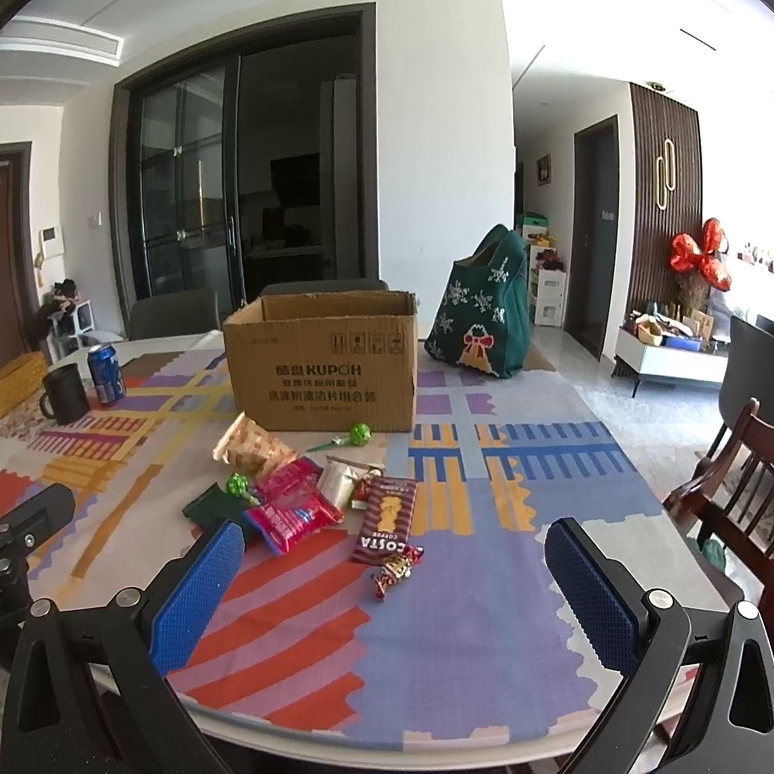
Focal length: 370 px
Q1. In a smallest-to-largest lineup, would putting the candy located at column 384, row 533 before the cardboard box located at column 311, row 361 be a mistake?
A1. No.

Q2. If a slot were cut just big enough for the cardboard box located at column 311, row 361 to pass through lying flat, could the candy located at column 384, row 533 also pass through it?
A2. Yes.

